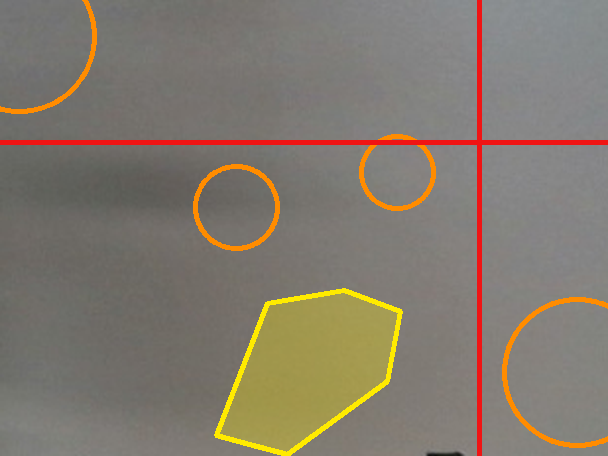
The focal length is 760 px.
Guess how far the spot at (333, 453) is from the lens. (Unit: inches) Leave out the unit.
20.0

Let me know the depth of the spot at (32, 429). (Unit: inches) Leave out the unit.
20.5

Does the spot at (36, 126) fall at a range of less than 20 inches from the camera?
Yep.

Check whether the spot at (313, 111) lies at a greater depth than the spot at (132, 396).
Nope.

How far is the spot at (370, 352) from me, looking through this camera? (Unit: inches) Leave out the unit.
18.8

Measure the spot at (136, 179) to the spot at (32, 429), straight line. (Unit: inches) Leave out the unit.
8.1

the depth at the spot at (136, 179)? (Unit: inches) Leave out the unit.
17.5

